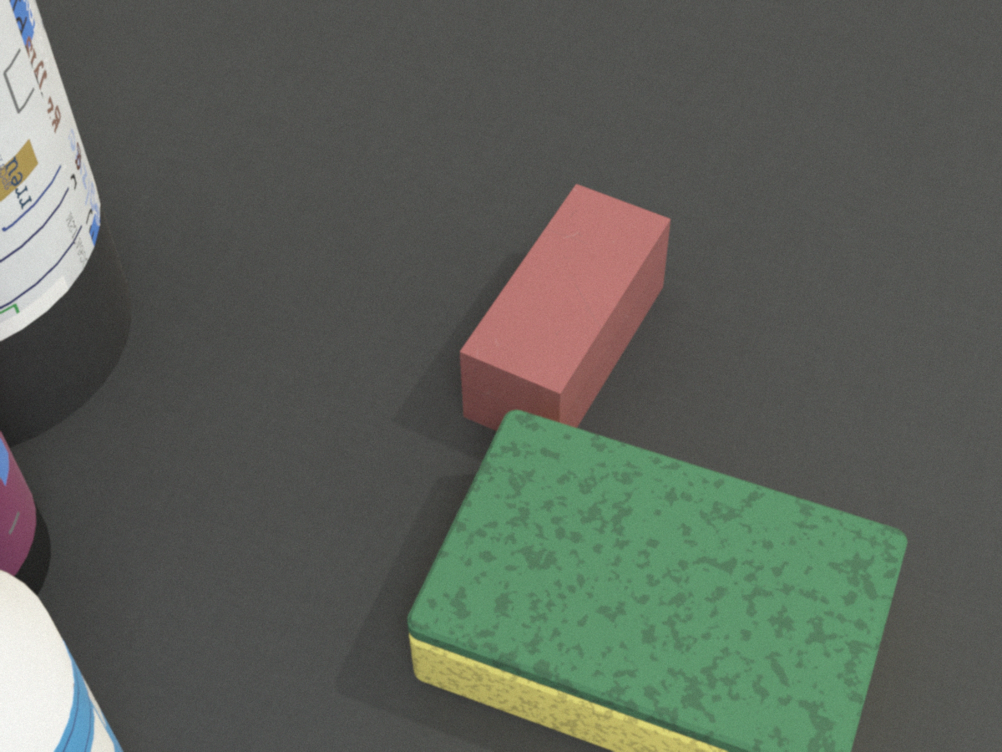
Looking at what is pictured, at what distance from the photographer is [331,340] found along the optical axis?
1.375ft

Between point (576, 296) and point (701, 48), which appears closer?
point (576, 296)

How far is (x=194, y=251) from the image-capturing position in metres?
0.440

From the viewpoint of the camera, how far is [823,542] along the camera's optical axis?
34.6 cm

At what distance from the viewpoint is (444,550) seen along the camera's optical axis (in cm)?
34.6

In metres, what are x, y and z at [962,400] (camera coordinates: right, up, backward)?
(0.124, -0.007, -0.404)

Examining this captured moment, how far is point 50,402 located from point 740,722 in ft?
0.649

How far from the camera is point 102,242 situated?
0.395 metres

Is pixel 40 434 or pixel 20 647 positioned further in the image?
pixel 40 434

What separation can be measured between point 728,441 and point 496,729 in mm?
101

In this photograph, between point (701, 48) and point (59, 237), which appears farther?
point (701, 48)

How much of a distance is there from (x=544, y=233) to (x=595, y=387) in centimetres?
4.4

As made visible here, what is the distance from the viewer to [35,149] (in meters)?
0.347

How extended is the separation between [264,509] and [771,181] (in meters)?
0.183

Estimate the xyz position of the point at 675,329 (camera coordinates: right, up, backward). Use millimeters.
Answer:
(49, 13, -420)

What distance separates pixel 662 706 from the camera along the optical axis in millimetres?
322

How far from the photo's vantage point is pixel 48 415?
15.69 inches
